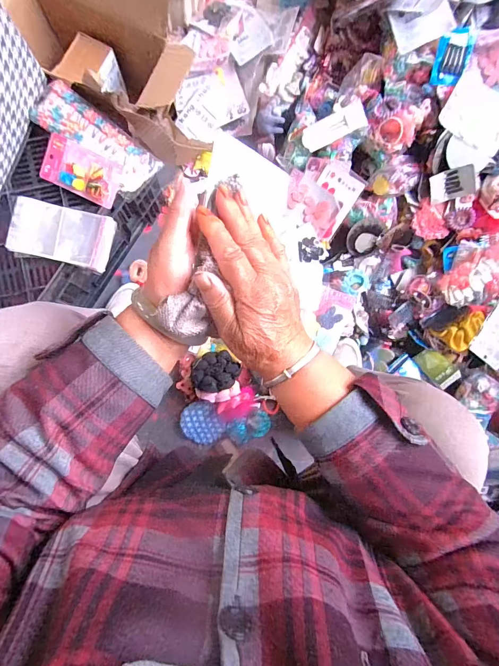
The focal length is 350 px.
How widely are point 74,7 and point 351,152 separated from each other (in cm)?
60.9

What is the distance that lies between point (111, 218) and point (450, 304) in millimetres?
713

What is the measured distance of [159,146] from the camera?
2.209ft

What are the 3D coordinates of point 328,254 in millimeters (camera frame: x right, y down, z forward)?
(183, -183, 802)

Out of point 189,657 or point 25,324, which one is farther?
point 25,324

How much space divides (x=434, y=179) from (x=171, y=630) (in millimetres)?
861

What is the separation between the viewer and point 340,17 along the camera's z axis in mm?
714

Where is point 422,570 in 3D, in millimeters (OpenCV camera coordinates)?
(124, 171, 249)

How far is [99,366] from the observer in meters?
0.270

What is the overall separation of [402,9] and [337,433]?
2.746 feet

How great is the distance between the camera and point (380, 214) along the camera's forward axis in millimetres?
787

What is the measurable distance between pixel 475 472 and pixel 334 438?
0.157 metres

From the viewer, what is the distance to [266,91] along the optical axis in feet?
2.560

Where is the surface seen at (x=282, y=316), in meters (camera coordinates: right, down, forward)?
(0.026, -0.013, 0.280)

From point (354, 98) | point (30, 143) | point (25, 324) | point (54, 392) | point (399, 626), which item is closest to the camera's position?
point (399, 626)

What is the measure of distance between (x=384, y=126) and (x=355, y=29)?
0.224 m

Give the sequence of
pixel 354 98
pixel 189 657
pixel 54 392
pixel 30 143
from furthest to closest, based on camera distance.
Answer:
1. pixel 354 98
2. pixel 30 143
3. pixel 54 392
4. pixel 189 657

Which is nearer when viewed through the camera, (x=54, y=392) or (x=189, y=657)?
(x=189, y=657)

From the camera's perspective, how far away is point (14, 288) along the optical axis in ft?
1.999

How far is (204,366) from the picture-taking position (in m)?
0.722

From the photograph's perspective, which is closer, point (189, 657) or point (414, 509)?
point (189, 657)

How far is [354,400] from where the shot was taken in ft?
0.937

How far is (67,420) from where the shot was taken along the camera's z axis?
0.860ft
